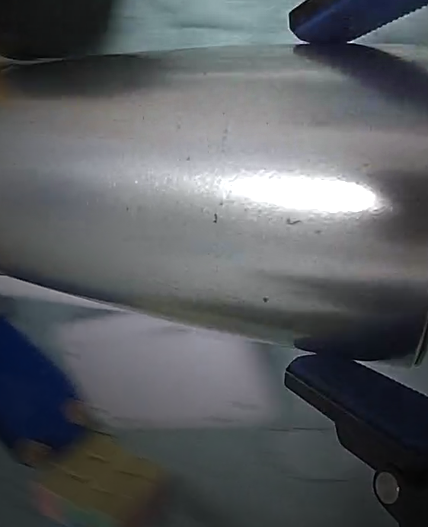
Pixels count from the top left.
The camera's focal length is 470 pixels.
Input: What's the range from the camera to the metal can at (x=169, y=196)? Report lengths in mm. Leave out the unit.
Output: 101
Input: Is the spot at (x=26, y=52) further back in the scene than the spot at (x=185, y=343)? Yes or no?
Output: no
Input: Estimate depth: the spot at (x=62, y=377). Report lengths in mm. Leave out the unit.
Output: 266
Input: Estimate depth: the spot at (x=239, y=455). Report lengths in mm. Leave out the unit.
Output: 231
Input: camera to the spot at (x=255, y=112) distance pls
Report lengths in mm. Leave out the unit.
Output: 94
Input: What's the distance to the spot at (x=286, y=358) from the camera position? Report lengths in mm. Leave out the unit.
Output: 197
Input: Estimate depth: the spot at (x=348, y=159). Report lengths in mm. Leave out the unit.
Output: 85
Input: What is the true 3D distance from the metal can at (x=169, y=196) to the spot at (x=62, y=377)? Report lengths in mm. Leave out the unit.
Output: 203
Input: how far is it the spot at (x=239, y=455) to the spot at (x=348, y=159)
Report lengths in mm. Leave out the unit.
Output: 189
